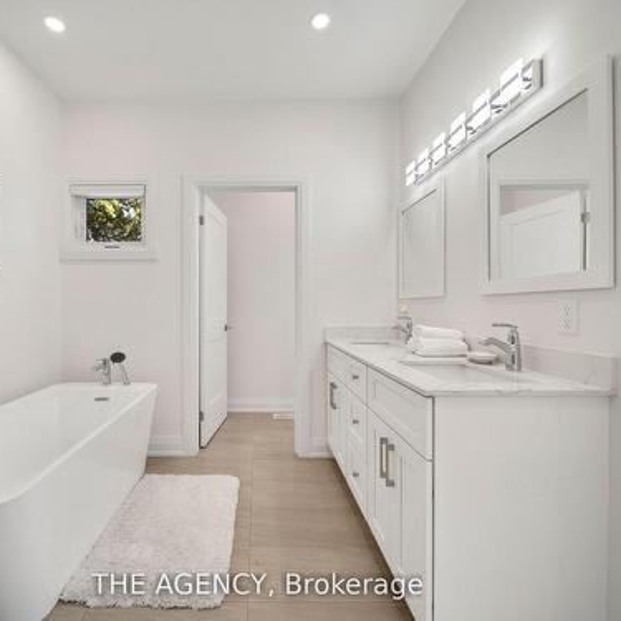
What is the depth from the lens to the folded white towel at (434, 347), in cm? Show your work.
Opposite edges: (408, 346), (468, 348)
Physical span across the view ≈ 28.3 cm
Span in the image = √((468 - 408)² + (348 - 346)²) = 60 px
Focal length ≈ 430 px
Distance = focal length · physical span / span in the image = 430 · 28.3 / 60 = 202.8 cm
